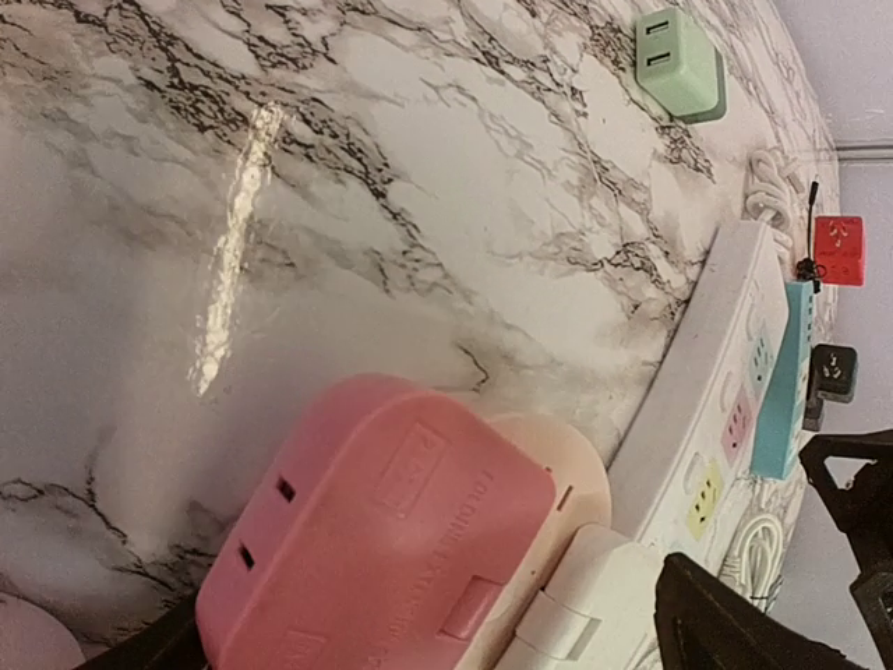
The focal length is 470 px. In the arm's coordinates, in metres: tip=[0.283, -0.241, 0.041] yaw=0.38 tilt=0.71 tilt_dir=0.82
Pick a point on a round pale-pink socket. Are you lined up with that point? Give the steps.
Round pale-pink socket: pixel (569, 468)
Going straight down, the gripper lands at: (460, 589)
Error right in the image ≈ 0.041 m
Error up in the image ≈ 0.016 m
Image right, in the arm's axes = (cos(yaw), sin(yaw)) = (cos(0.38), sin(0.38)) = (0.929, 0.371)
Image up, in the arm's axes = (-sin(yaw), cos(yaw)) = (-0.371, 0.929)
Move = error right * image right + error up * image up = 0.041 * (0.929, 0.371) + 0.016 * (-0.371, 0.929) = (0.032, 0.030) m
New position = tip + move = (0.283, -0.241) + (0.032, 0.030) = (0.315, -0.211) m
Distance to move = sqrt(0.032^2 + 0.030^2) = 0.044 m
Lined up (within 0.02 m)? 0.044 >= 0.02, so no
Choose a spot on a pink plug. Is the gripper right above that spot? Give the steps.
Pink plug: pixel (374, 538)
Going straight down, the gripper lands at: (460, 589)
Error right in the image ≈ -0.023 m
Error up in the image ≈ 0.028 m
Image right, in the arm's axes = (cos(yaw), sin(yaw)) = (cos(0.38), sin(0.38)) = (0.929, 0.371)
Image up, in the arm's axes = (-sin(yaw), cos(yaw)) = (-0.371, 0.929)
Move = error right * image right + error up * image up = -0.023 * (0.929, 0.371) + 0.028 * (-0.371, 0.929) = (-0.032, 0.017) m
New position = tip + move = (0.283, -0.241) + (-0.032, 0.017) = (0.251, -0.224) m
Distance to move = sqrt((-0.032)^2 + 0.017^2) = 0.036 m
Lined up (within 0.02 m)? 0.036 >= 0.02, so no
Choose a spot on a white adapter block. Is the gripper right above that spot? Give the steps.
White adapter block: pixel (586, 621)
Going straight down, the gripper lands at: (460, 589)
Error right in the image ≈ 0.035 m
Error up in the image ≈ -0.026 m
Image right, in the arm's axes = (cos(yaw), sin(yaw)) = (cos(0.38), sin(0.38)) = (0.929, 0.371)
Image up, in the arm's axes = (-sin(yaw), cos(yaw)) = (-0.371, 0.929)
Move = error right * image right + error up * image up = 0.035 * (0.929, 0.371) + (-0.026) * (-0.371, 0.929) = (0.042, -0.011) m
New position = tip + move = (0.283, -0.241) + (0.042, -0.011) = (0.325, -0.252) m
Distance to move = sqrt(0.042^2 + (-0.011)^2) = 0.043 m
Lined up (within 0.02 m)? 0.043 >= 0.02, so no
